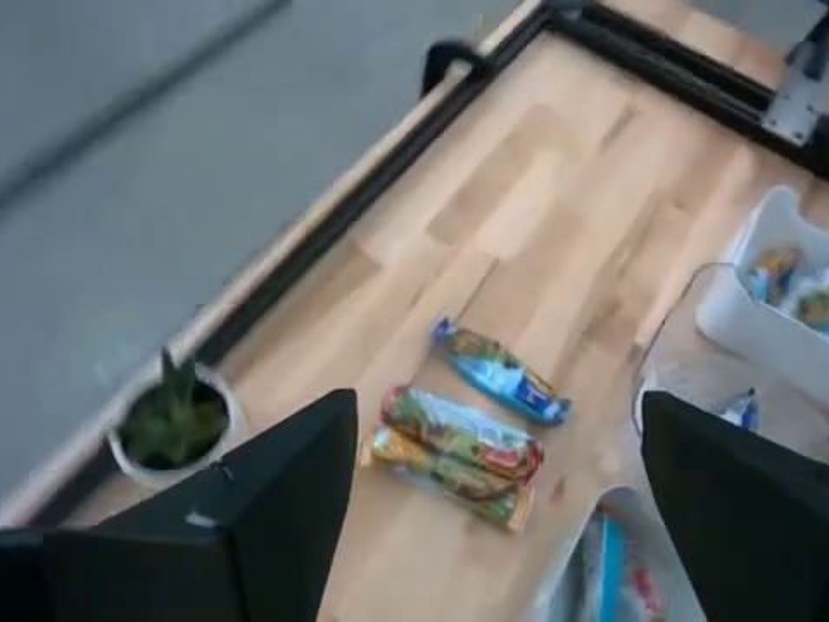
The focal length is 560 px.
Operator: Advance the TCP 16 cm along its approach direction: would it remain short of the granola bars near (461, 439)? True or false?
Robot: true
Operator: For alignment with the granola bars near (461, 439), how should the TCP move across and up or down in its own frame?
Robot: left 0.1 cm, then down 17.7 cm
